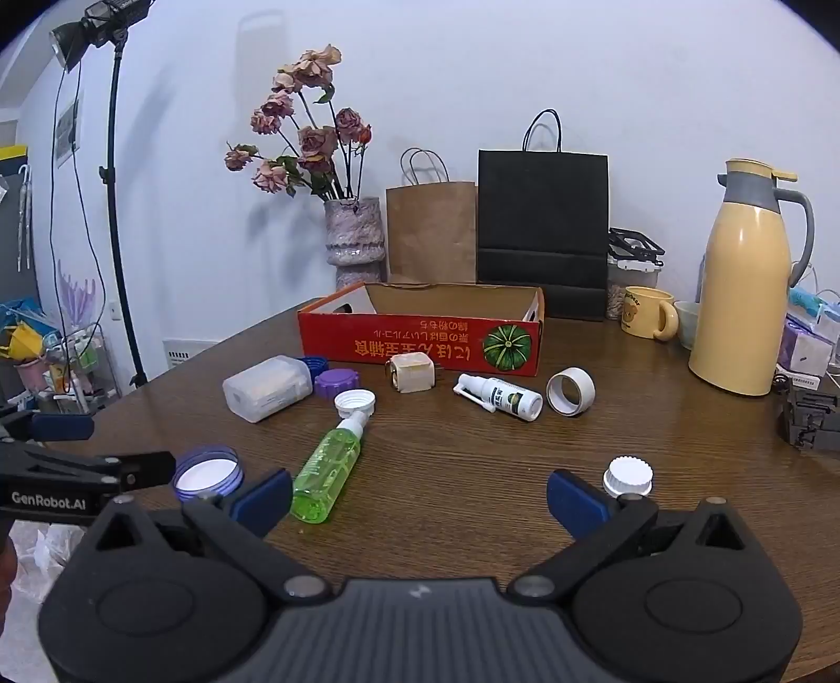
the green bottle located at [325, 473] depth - 27.2 centimeters.
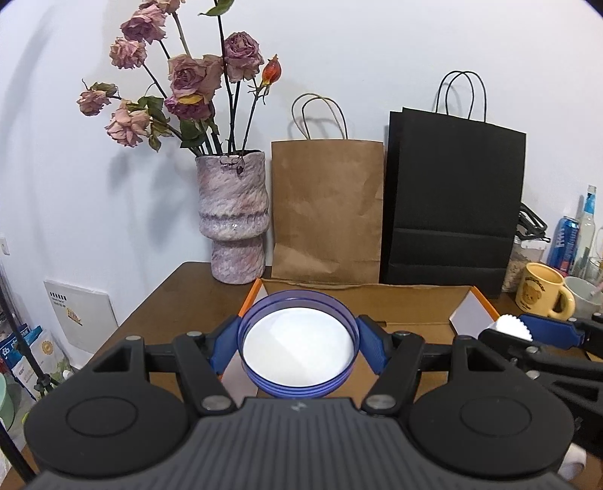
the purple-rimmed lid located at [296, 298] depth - 15.5 centimeters.
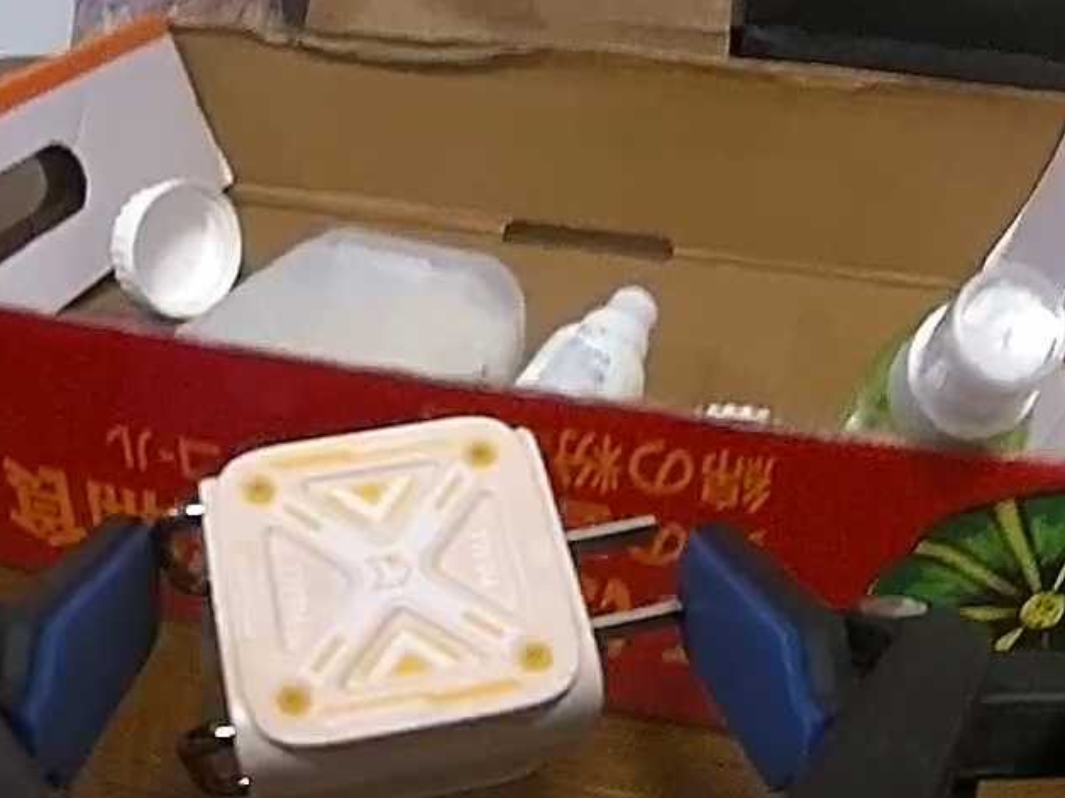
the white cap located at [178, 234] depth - 38.2 centimeters.
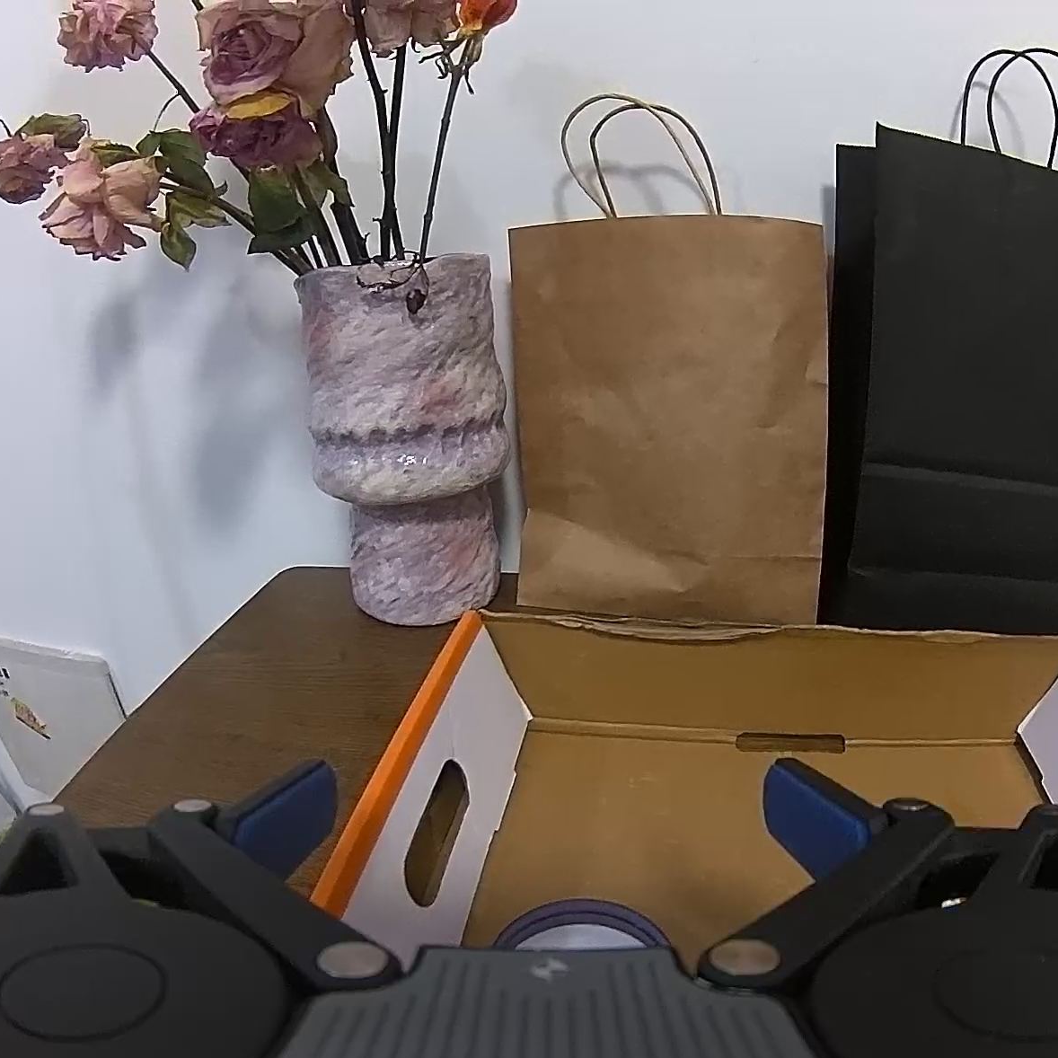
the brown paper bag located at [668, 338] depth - 39.0 centimeters.
